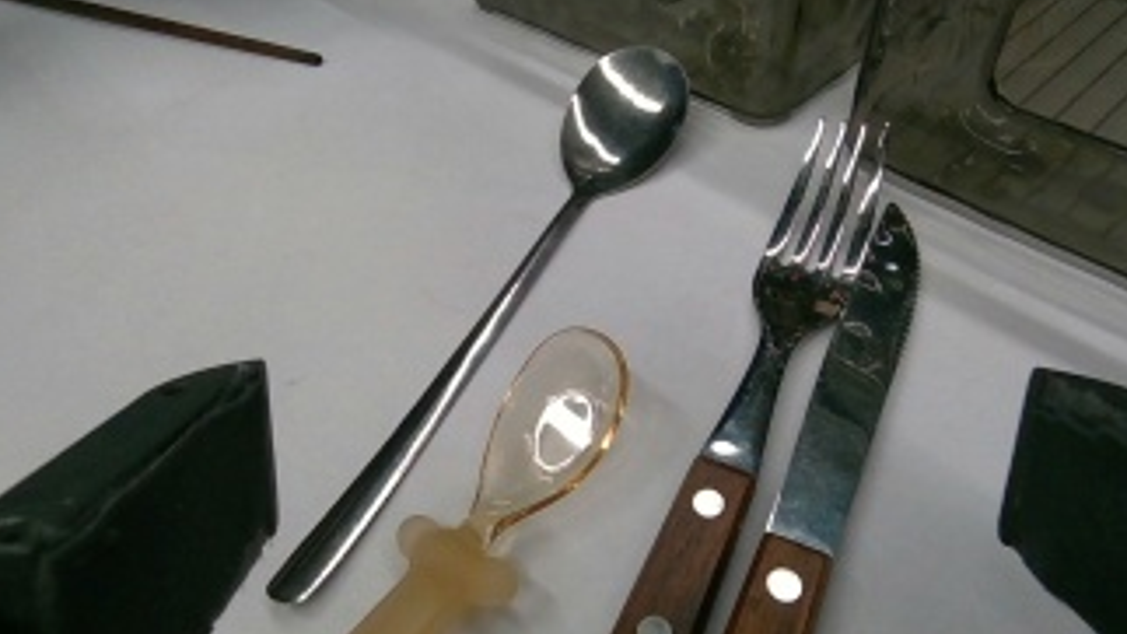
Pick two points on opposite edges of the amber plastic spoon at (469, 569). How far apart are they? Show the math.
Actual span ≈ 2.5 cm
Edges: (403, 523), (509, 597)
Span in pixels = √((509 − 403)² + (597 − 523)²) = 129 px
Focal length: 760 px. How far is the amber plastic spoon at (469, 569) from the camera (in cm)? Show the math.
Distance = focal length × actual span / span in pixels = 760 × 2.5 / 129 = 14.7 cm
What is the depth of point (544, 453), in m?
0.158
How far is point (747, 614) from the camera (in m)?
0.130
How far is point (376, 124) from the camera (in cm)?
25.9
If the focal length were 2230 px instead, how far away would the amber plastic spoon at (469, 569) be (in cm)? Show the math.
Distance = focal length × actual span / span in pixels = 2230 × 2.5 / 129 = 43.2 cm
